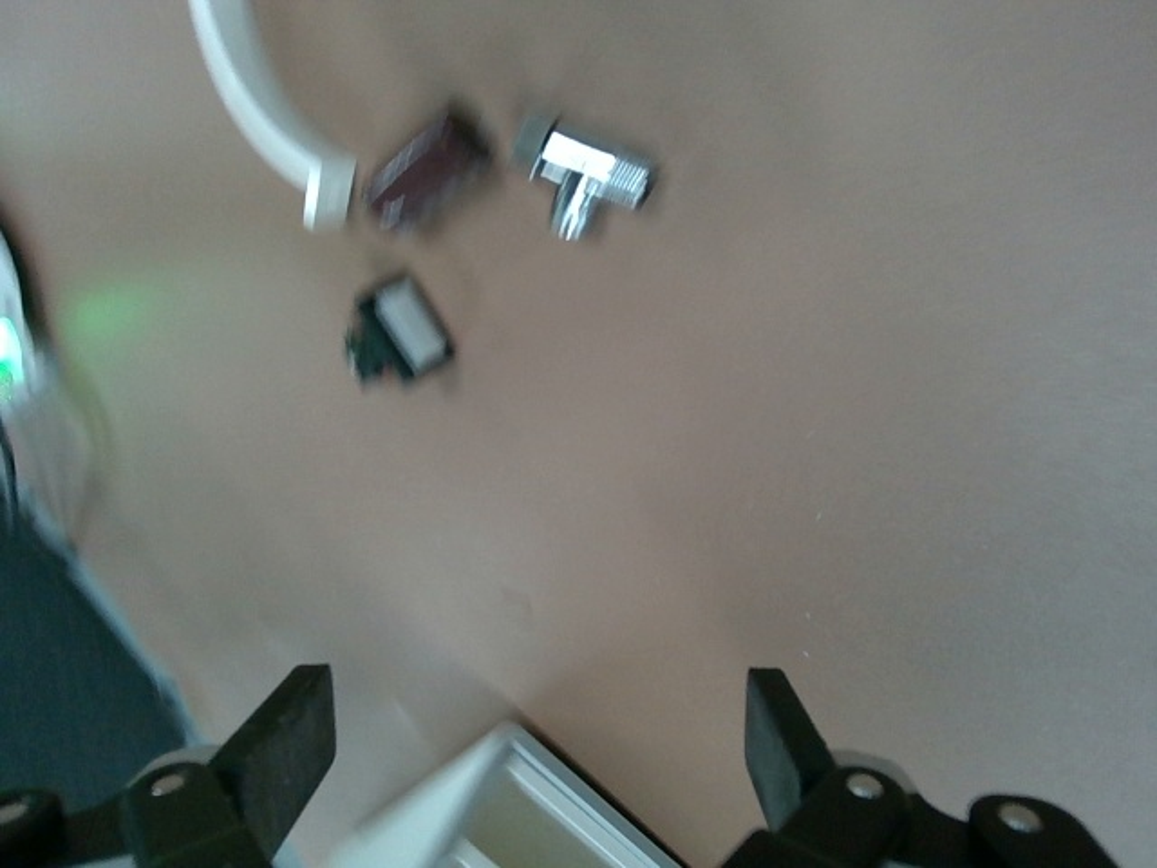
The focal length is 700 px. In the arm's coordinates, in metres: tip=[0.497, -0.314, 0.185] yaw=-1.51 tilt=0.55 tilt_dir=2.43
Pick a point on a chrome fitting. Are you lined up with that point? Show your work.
Chrome fitting: at (590, 170)
Spot straight below the gripper: (725, 400)
Error right in the image: about -0.058 m
Error up in the image: about 0.099 m
Image right, in the arm's axes = (cos(yaw), sin(yaw)) = (cos(-1.51), sin(-1.51)) = (0.061, -0.998)
Image up, in the arm's axes = (-sin(yaw), cos(yaw)) = (0.998, 0.061)
Move = error right * image right + error up * image up = -0.058 * (0.061, -0.998) + 0.099 * (0.998, 0.061) = (0.095, 0.064) m
New position = tip + move = (0.497, -0.314) + (0.095, 0.064) = (0.592, -0.250) m
Length of the move = sqrt(0.095^2 + 0.064^2) = 0.115 m
Lined up (within 0.02 m)? 0.115 >= 0.02, so no
